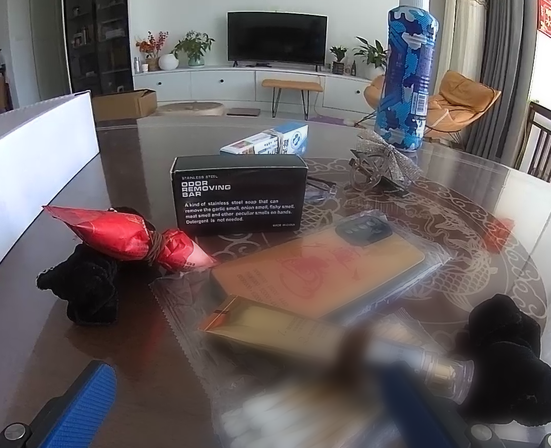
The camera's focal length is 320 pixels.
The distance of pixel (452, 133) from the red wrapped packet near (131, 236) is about 225.1 centimetres.
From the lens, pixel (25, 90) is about 314.5 centimetres away.
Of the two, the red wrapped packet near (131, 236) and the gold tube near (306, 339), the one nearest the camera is the gold tube.
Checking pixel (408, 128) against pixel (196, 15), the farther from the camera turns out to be pixel (196, 15).
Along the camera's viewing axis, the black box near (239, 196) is 24.6 centimetres out.
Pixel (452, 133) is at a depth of 188.6 centimetres.
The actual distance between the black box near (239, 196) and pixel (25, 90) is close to 488.6 centimetres.
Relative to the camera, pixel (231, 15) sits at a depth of 252.0 centimetres.
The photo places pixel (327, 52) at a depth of 265.7 centimetres.
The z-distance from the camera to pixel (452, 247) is 27.9 centimetres.
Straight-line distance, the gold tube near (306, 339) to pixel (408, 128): 45.1 centimetres.
